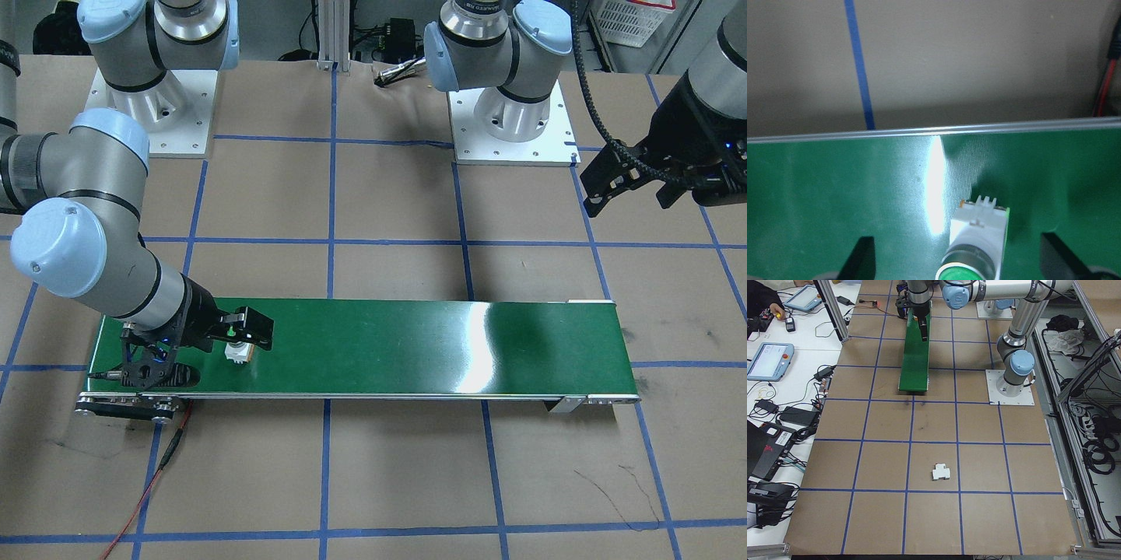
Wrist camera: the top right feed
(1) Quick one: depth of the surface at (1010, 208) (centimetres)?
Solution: 17.7 centimetres.
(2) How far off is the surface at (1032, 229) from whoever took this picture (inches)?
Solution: 6.9 inches.
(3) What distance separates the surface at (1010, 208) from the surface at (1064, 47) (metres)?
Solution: 0.125 metres.
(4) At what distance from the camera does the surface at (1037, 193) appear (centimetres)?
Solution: 16.8 centimetres.
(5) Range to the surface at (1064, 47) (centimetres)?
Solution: 20.0 centimetres.
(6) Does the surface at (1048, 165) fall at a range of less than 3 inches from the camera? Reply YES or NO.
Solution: NO.
